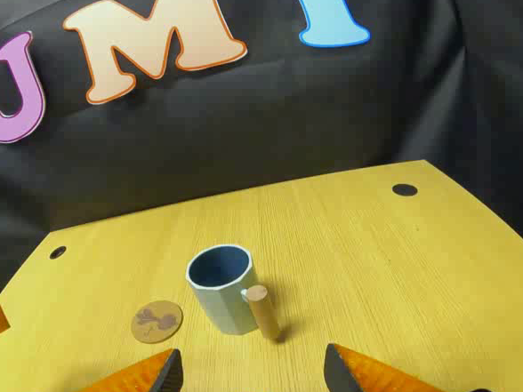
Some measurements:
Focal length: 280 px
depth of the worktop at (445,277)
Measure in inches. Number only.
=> 13.3
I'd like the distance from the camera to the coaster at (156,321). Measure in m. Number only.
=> 0.396
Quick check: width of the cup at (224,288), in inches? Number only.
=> 2.7
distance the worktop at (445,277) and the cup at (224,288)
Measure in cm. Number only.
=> 31.1
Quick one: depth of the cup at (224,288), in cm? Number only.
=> 30.1
